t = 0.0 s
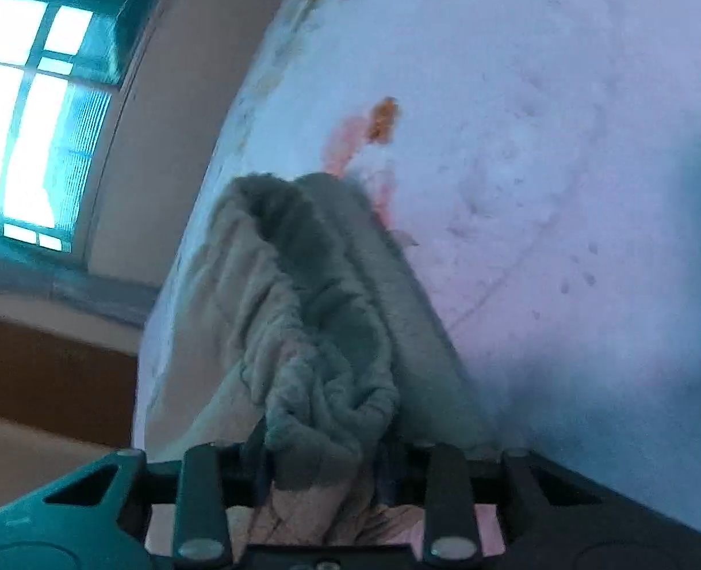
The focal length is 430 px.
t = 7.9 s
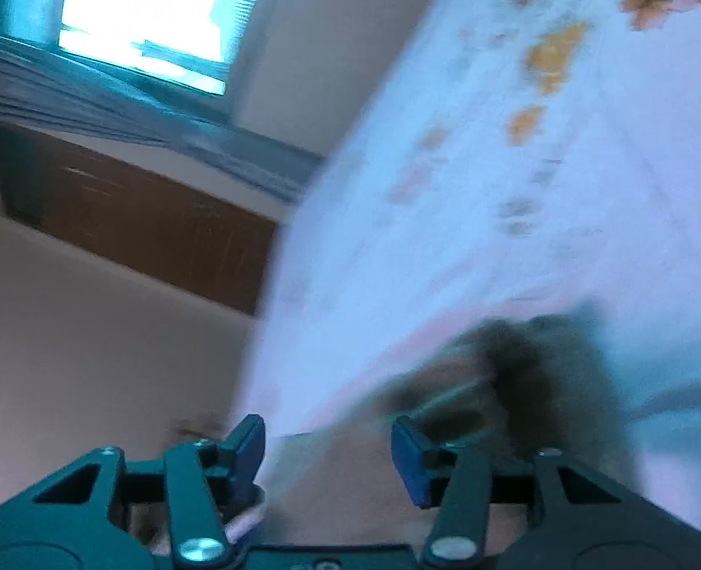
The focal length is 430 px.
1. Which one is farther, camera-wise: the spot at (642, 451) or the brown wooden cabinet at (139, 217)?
brown wooden cabinet at (139, 217)
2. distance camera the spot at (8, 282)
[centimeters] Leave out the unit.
206.6
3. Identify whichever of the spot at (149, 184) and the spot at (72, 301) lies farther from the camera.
spot at (72, 301)
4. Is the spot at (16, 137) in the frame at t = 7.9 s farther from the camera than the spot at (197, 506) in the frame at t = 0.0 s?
yes
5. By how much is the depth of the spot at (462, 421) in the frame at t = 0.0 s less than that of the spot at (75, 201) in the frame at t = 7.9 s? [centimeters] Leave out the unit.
189.4
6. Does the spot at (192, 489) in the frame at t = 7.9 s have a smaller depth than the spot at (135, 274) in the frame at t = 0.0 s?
yes
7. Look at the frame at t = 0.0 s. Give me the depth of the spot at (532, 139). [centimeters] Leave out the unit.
11.8
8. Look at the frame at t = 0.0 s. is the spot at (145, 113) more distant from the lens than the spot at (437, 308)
yes
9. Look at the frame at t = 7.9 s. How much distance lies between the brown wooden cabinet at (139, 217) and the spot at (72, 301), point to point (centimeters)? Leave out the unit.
74.4
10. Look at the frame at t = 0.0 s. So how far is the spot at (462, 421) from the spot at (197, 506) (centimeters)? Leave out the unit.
6.9
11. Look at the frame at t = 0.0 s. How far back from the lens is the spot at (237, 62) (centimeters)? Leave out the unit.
152.6
